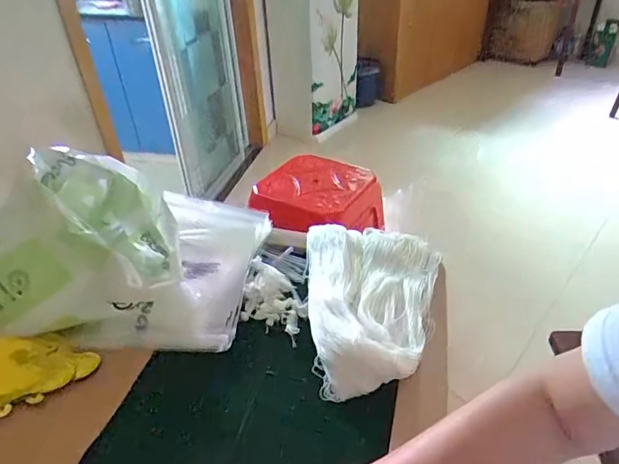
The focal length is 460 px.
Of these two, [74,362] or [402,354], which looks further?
[74,362]

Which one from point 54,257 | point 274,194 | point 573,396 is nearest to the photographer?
point 573,396

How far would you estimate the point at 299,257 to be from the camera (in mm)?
725

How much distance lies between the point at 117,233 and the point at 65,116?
1041 mm

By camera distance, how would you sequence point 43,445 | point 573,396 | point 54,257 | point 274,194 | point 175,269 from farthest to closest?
point 274,194 > point 175,269 > point 54,257 > point 43,445 > point 573,396

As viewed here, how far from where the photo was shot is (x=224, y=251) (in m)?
0.730

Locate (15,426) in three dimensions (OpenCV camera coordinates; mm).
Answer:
(-310, 206, 510)

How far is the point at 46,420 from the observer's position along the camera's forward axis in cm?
51.6

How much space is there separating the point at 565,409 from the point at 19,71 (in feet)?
5.549

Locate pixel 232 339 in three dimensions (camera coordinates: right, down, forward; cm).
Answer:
(-9.5, 13.4, 58.3)

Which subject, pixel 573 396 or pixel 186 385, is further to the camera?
pixel 186 385

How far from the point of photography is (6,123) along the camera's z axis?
160.4 centimetres

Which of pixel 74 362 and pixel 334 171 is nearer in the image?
pixel 74 362

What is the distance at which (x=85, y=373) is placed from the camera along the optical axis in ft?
1.835

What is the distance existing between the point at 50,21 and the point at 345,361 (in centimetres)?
135.8

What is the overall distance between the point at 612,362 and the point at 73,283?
56.7 cm

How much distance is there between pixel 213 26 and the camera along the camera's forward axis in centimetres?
246.1

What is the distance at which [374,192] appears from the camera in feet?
4.467

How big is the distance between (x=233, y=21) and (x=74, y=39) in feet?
4.651

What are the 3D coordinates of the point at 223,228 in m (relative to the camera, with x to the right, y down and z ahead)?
(-0.135, -0.005, 0.742)

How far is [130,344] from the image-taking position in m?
0.596

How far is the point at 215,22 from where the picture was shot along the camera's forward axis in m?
2.459

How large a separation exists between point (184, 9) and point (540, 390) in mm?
2255
